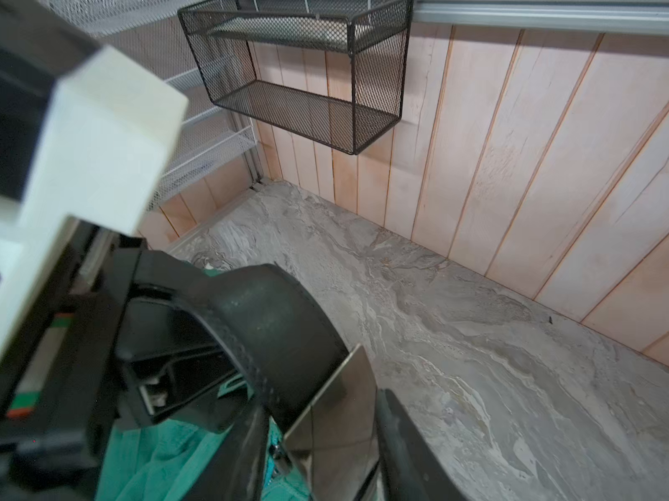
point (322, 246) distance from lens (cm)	60.6
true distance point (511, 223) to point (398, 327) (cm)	23.5
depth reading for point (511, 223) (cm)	44.8
